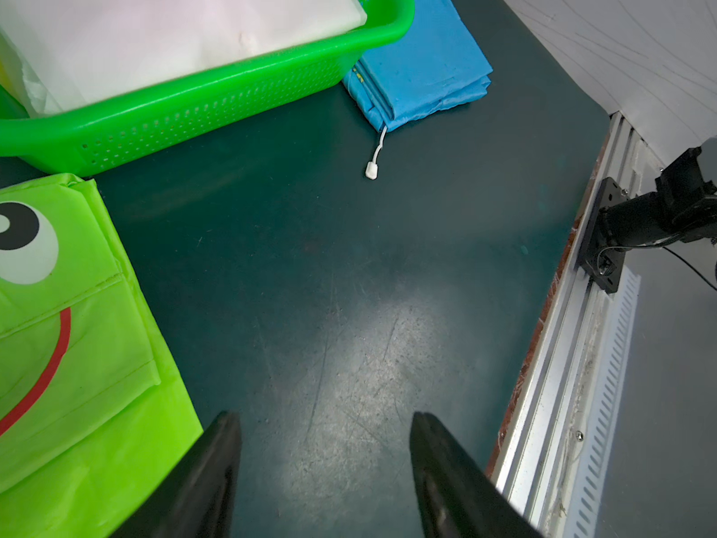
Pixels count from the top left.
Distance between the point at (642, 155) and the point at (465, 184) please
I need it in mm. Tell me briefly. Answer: ~490 mm
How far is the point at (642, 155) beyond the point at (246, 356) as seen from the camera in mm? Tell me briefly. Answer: About 411 mm.
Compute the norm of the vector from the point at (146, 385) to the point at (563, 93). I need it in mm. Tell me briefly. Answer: About 743 mm apart.
